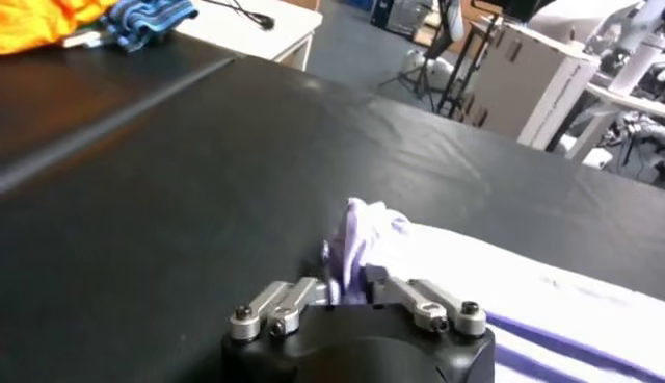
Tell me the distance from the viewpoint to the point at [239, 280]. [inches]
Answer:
The camera is 7.5 in from the point at [239, 280].
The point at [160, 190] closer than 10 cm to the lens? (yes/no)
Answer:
No
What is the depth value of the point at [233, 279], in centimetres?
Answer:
It's about 18.9 cm away.
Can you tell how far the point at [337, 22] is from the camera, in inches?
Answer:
Roughly 136.2 in from the viewpoint.
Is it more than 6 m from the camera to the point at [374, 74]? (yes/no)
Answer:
No
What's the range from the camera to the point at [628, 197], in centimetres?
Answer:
I'd say 38.8 cm.
